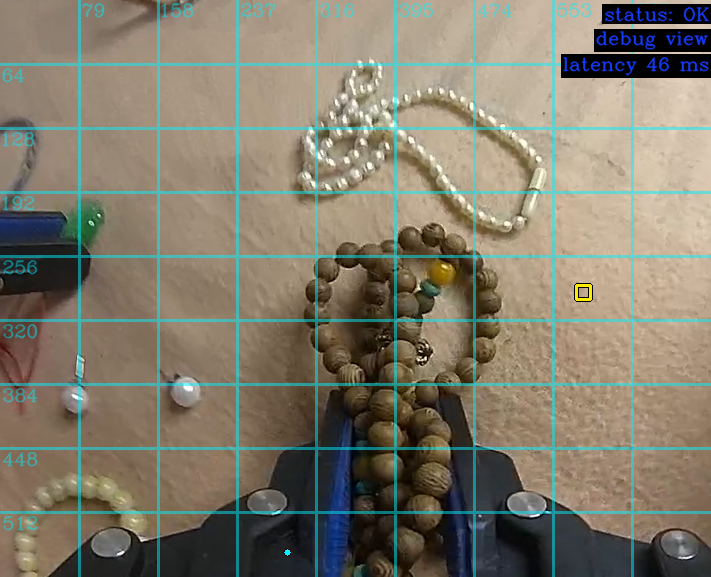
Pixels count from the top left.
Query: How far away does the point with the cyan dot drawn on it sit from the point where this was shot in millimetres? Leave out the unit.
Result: 73
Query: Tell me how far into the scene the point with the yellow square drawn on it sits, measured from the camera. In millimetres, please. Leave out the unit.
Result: 131
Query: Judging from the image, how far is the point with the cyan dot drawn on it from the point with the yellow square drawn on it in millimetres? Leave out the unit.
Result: 103
